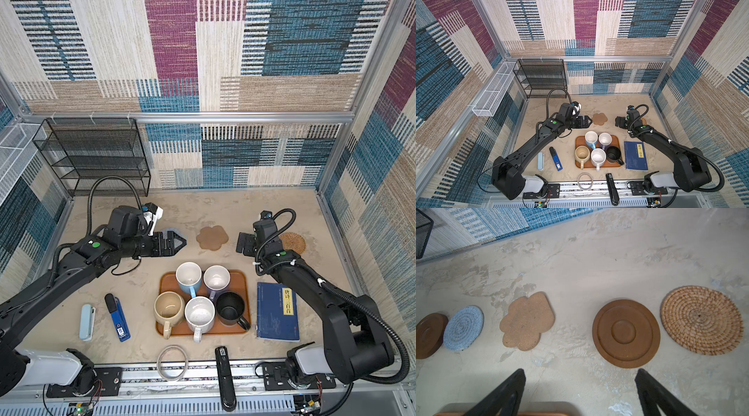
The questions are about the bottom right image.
Robot, is the blue-grey woven round at column 463, row 328 under 0.1 m from your finger tips? True or false?
Answer: False.
